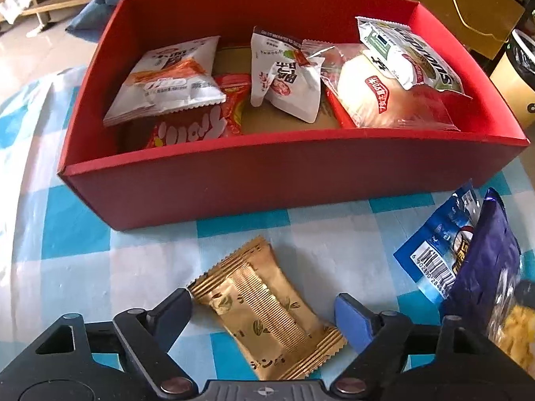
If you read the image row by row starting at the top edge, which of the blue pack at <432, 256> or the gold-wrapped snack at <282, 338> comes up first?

the blue pack

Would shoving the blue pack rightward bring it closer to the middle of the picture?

no

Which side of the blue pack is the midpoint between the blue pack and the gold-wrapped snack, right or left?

left

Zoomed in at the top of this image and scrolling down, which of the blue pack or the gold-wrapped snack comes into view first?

the blue pack

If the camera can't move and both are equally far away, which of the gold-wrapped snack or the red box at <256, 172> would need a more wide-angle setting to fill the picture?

the red box

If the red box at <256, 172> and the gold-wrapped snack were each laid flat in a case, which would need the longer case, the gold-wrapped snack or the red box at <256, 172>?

the red box

